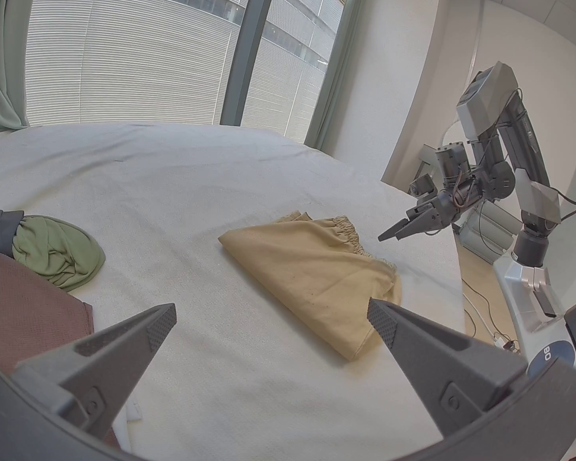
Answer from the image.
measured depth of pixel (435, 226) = 0.326 meters
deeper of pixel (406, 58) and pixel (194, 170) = pixel (406, 58)
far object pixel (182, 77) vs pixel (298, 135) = pixel (298, 135)
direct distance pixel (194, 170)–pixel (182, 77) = 0.964 meters
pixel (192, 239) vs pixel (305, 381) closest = pixel (305, 381)
